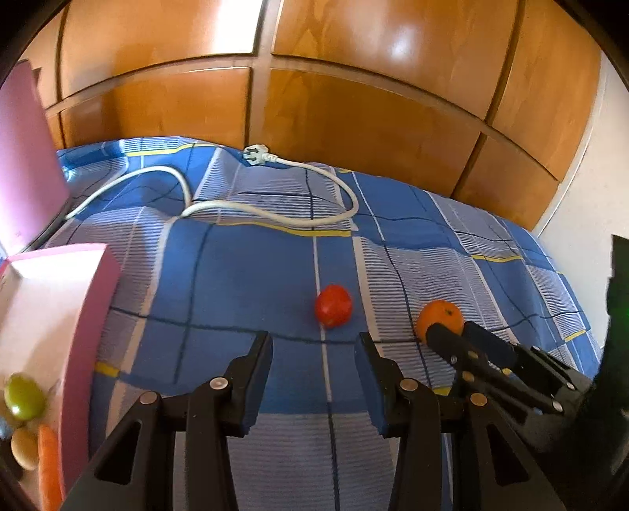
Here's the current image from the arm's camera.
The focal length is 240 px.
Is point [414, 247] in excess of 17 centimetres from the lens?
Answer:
Yes
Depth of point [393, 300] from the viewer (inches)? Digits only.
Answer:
7.7
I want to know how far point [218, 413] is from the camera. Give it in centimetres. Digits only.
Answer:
6.2
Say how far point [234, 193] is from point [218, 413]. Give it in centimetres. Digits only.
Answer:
23.2
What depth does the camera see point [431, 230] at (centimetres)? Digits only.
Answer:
27.0
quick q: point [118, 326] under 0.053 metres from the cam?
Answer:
No
